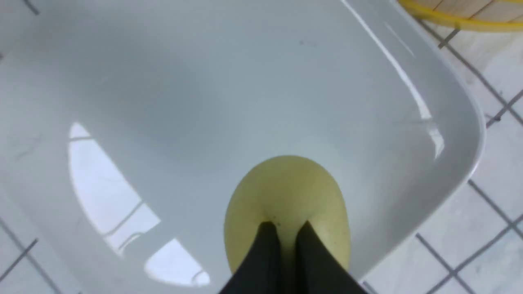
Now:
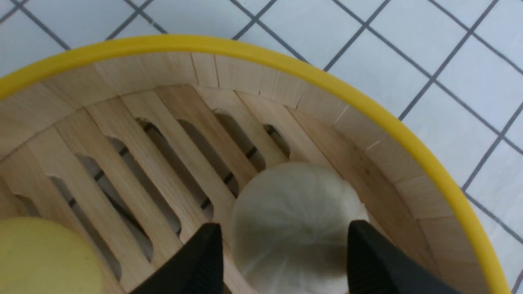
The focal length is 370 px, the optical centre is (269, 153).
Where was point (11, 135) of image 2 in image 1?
out of view
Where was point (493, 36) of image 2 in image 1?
out of view
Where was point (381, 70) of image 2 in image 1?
out of view
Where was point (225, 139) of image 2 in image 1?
out of view
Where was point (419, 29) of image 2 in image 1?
out of view
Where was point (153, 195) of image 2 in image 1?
out of view
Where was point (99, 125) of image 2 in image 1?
out of view
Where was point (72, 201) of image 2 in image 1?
out of view
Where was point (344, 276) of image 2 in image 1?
on the gripper
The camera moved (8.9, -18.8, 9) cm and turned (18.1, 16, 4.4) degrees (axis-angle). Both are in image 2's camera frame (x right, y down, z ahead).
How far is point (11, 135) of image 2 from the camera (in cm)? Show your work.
Same point in image 1: out of view, so can't triangulate
Estimated depth ≈ 15.6 cm
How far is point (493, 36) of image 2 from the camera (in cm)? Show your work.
Same point in image 1: out of view, so can't triangulate
Estimated depth ≈ 23.7 cm
